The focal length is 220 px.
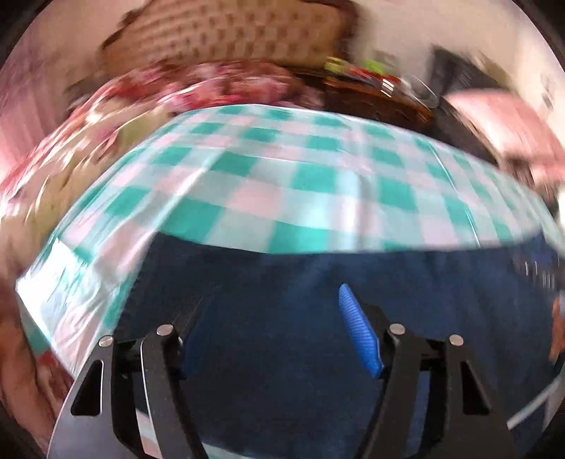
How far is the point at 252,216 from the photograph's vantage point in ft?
0.735

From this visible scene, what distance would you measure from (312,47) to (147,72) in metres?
1.016

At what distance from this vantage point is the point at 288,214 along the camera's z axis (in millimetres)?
228

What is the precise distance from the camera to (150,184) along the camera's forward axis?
0.819 ft

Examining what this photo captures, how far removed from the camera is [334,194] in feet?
0.822

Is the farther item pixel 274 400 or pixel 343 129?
pixel 343 129

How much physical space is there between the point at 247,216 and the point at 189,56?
156.7 cm

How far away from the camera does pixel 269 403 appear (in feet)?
0.365

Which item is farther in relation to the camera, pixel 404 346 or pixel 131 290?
pixel 131 290

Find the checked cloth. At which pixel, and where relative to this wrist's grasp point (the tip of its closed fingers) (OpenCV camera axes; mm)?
(282, 169), offset (1, -118, 151)

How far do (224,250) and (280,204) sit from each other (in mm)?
83

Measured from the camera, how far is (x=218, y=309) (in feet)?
0.499

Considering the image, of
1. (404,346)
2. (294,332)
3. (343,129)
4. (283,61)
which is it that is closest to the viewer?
(404,346)

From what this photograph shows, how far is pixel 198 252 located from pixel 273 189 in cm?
11.5

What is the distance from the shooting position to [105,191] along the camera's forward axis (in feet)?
0.801

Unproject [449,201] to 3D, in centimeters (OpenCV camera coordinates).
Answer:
(25.0, -4.7, 25.4)

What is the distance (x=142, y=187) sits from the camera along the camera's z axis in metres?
0.246

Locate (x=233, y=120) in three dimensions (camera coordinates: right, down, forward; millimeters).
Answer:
(-99, -226, 393)
